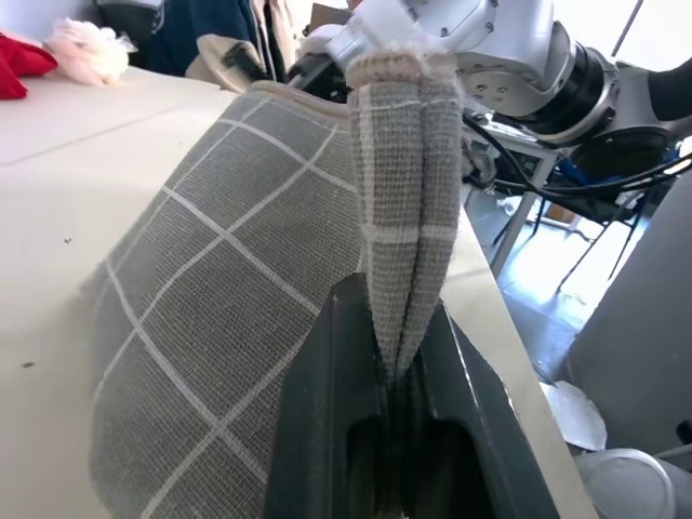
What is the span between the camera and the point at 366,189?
0.063 meters

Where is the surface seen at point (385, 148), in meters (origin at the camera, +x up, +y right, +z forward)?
(0.016, 0.006, 0.061)

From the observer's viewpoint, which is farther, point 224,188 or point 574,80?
point 574,80

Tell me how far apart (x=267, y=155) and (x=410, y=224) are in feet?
0.312

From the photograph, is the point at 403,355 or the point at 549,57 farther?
the point at 549,57

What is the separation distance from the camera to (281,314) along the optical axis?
0.113m

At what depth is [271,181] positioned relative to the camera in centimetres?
13.8

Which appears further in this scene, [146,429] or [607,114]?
[607,114]

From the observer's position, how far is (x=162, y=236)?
146 mm

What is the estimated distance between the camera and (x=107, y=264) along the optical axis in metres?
0.173

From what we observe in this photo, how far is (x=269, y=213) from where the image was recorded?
133 mm

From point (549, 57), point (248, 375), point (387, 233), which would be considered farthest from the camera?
point (549, 57)

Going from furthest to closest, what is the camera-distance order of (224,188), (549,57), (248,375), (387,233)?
(549,57), (224,188), (248,375), (387,233)

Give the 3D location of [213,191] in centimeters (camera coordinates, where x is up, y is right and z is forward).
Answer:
(2.4, -4.5, 14.4)

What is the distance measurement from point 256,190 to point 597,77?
26.3 centimetres

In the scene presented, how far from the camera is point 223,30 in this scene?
86.0 centimetres

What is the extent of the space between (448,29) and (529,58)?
52mm

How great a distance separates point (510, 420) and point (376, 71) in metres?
0.053

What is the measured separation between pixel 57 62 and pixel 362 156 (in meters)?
0.645

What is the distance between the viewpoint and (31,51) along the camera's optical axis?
498mm

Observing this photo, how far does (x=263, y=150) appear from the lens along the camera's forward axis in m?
0.146

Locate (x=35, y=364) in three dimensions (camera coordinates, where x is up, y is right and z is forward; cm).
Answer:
(-3.6, -10.7, 14.5)

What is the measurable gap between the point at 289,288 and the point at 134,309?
57 mm
